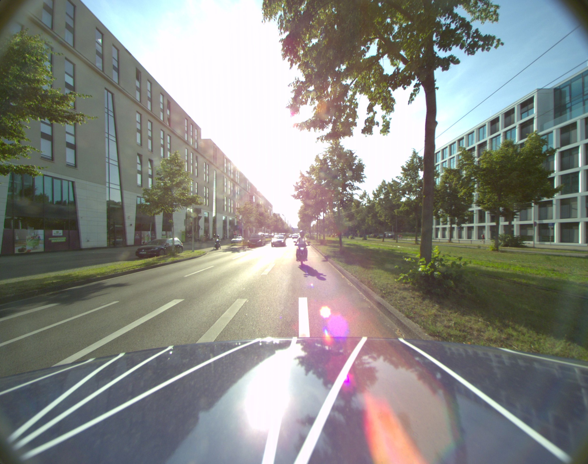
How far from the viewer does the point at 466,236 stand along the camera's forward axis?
46.3m

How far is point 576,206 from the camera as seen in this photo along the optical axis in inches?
1096

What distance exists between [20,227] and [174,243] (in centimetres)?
1333

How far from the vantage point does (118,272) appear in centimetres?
926

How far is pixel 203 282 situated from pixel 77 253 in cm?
2057

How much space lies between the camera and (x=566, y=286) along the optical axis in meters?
6.13

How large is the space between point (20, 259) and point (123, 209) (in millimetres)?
11961

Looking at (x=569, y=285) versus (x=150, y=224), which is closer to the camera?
(x=569, y=285)

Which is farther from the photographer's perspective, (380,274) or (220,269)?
(220,269)

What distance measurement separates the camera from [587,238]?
87.3ft

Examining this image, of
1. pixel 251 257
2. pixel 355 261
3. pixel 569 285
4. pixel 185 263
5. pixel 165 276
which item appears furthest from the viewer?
pixel 251 257

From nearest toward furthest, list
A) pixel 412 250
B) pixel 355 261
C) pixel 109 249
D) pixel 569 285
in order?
pixel 569 285 < pixel 355 261 < pixel 412 250 < pixel 109 249

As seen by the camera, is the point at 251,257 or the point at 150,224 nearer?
the point at 251,257

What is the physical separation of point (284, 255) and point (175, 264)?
23.8 ft

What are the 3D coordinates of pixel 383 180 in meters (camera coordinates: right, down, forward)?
(14.68, -8.87, 34.36)

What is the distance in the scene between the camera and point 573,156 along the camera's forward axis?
28.4 meters

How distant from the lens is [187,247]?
2757 centimetres

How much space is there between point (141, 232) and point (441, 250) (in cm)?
3595

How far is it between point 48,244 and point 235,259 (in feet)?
59.4

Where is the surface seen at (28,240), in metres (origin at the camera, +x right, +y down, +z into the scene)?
(-21.80, 0.54, 16.86)

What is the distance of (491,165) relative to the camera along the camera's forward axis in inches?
574

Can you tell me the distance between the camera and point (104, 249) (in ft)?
76.3

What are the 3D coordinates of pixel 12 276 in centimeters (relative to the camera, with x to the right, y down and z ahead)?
(-1319, 200, 964)
